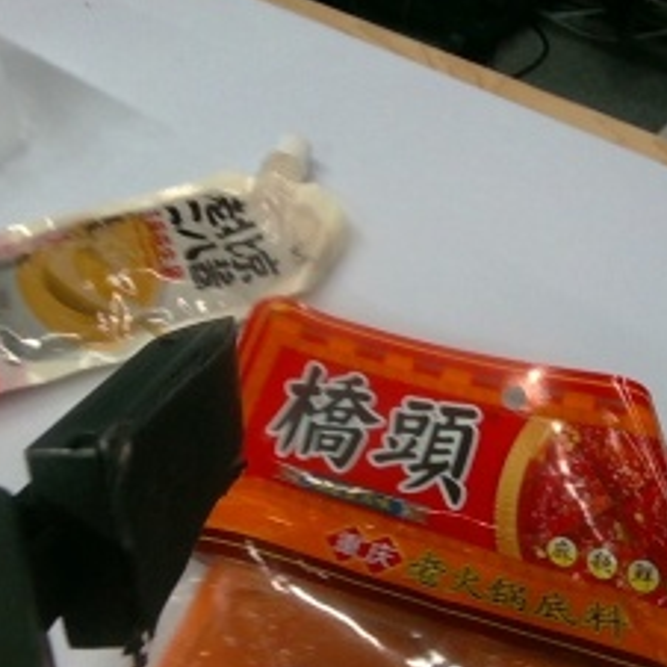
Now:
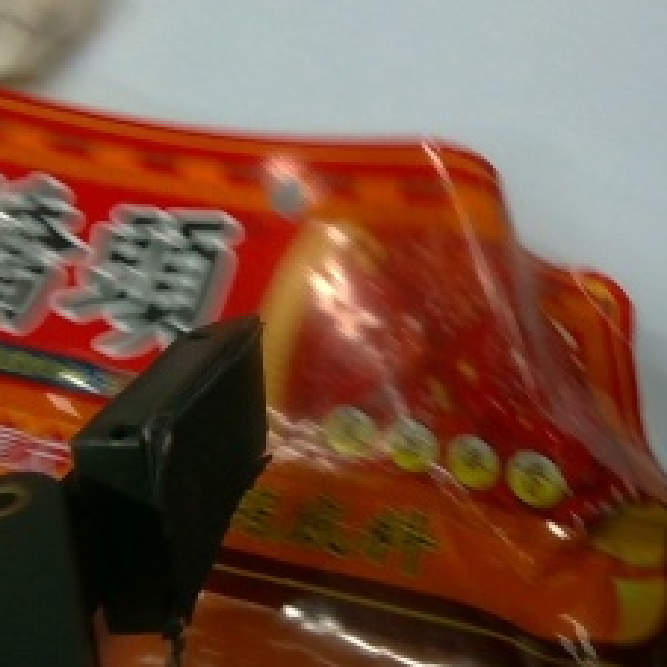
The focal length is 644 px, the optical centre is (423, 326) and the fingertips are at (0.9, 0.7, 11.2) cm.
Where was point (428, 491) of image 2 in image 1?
[618, 592]
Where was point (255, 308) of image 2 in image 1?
[497, 469]
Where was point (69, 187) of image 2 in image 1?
[373, 382]
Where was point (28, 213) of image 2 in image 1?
[348, 397]
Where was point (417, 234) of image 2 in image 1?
[603, 430]
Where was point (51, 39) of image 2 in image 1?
[323, 268]
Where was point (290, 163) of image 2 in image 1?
[519, 378]
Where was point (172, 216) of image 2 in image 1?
[441, 406]
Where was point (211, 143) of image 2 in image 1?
[465, 360]
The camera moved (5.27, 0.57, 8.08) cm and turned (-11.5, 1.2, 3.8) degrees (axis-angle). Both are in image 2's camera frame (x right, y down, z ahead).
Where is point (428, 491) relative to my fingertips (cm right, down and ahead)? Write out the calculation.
Same point in image 1: (618, 592)
Lens distortion: small
With the camera's turn undone = (618, 592) rotated by (11.5, -1.2, -3.8) degrees = (605, 438)
Parallax in x = 605 - 428 = 177 px
Pixels from centre = 605 - 423 = 182 px
Depth = (focal length * move right - pixels from centre * move ahead) / parallax = (644 * 5.27 - 182 * 8.08) / 177 = (3393.88 - 1470.56) / 177 = 1923.32 / 177 = 10.9 cm
Right of the camera = (x - centre x) * depth / focal length = (428 - 423) * 10.9 / 644 = 0.1 cm
Down from the camera = (y - centre y) * depth / focal length = (491 - 326) * 10.9 / 644 = 2.8 cm
Offset = (right, down, depth) - fingertips = (0.1, 2.8, 10.9) - (0.9, 0.7, 11.2) = (-0.8, 2.1, -0.3) cm
Is that point where the fingertips would close? no
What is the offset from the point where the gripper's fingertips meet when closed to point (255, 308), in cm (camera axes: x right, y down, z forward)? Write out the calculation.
Same point in image 1: (497, 469)
Lens distortion: small
With the camera's turn undone = (497, 469) rotated by (11.5, -1.2, -3.8) degrees = (487, 333)
Parallax in x = 487 - 255 = 232 px
Pixels from centre = 487 - 423 = 64 px
Depth = (focal length * move right - pixels from centre * move ahead) / parallax = (644 * 5.27 - 64 * 8.08) / 232 = (3393.88 - 517.12) / 232 = 2876.76 / 232 = 12.4 cm
Right of the camera = (x - centre x) * depth / focal length = (255 - 423) * 12.4 / 644 = -3.2 cm
Down from the camera = (y - centre y) * depth / focal length = (308 - 326) * 12.4 / 644 = -0.3 cm
Offset = (right, down, depth) - fingertips = (-3.2, -0.3, 12.4) - (0.9, 0.7, 11.2) = (-4.1, -1.0, 1.2) cm
Is that point where the fingertips would close? maybe
